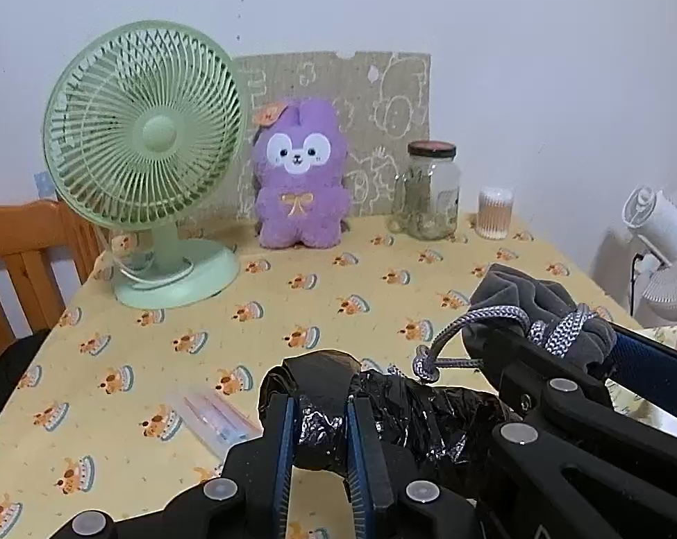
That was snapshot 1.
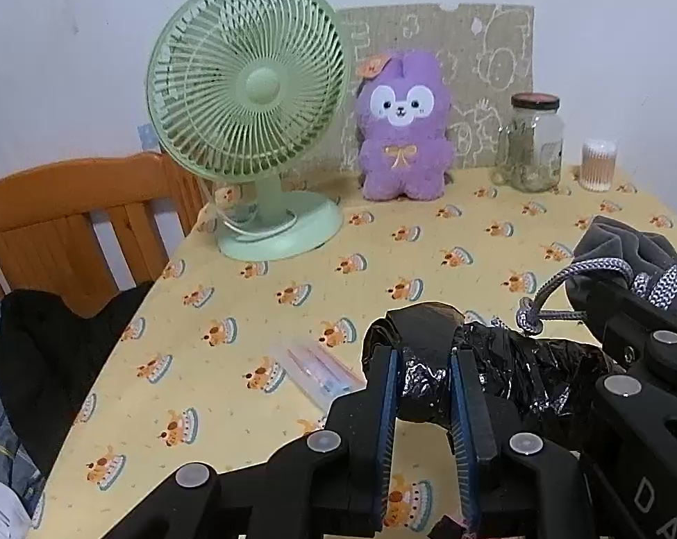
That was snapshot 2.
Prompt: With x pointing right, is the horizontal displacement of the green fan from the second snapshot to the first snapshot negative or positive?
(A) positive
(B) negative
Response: B

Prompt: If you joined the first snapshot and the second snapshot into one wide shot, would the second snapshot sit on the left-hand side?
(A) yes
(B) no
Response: A

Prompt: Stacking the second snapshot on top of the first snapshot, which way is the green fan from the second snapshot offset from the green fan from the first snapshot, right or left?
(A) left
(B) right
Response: B

